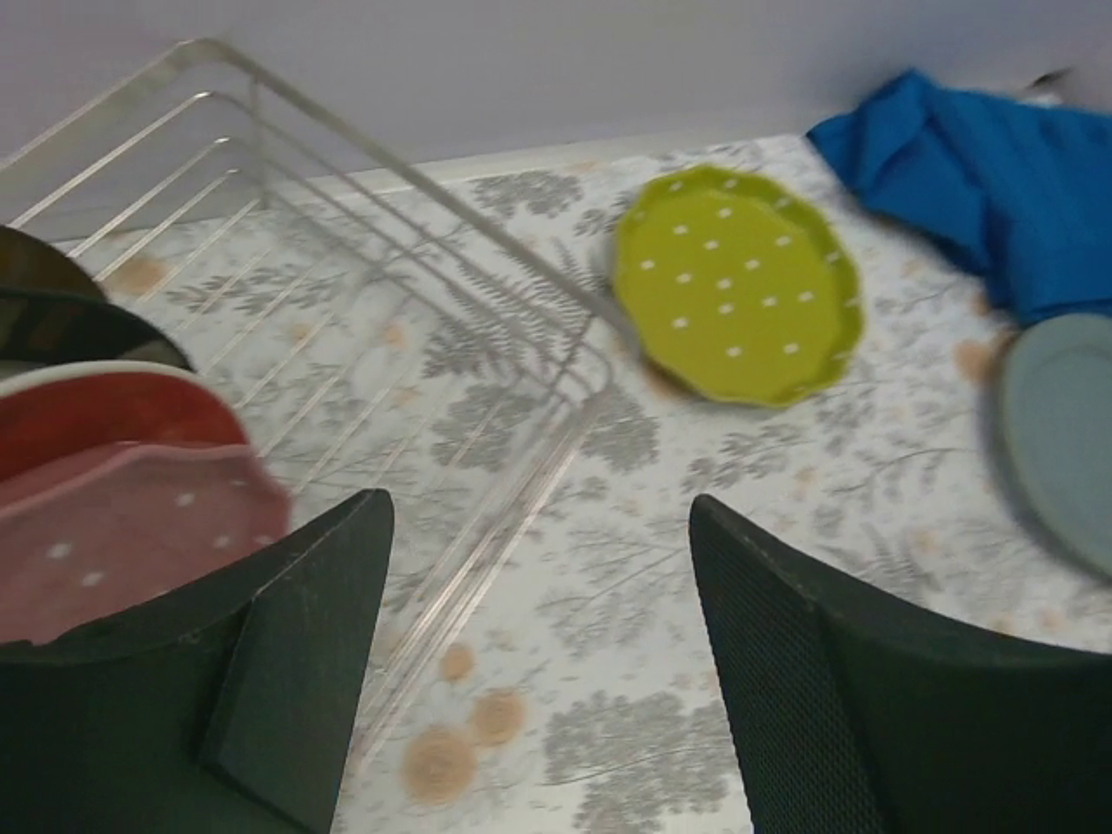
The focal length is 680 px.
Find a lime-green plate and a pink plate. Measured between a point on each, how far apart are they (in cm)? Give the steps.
Lime-green plate: at (735, 282), depth ≈ 50.3 cm
Pink plate: at (113, 525), depth ≈ 25.7 cm
Gap in the image plane ≈ 33.8 cm
Depth gap = 50.3 − 25.7 = 24.6 cm
Total distance = √(gap in the image plane² + depth gap²) = √(33.8² + 24.6²) = 41.8 cm
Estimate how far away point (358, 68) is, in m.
0.409
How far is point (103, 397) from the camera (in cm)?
23.7
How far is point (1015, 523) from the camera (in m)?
0.499
